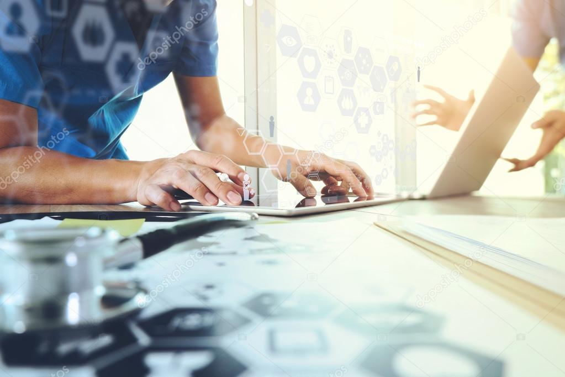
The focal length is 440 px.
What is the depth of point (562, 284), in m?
0.274
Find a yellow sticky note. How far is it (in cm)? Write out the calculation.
Position in the image: (106, 224)
Endpoints: (60, 223), (142, 225)
Apparent span = sqrt((142 - 60)^2 + (225 - 223)^2) = 82 px
True span ≈ 8.6 cm
Distance from the camera = focal length * true span / apparent span = 440 * 8.6 / 82 = 46.1 cm
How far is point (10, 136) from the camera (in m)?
0.630
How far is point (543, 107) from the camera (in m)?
0.398
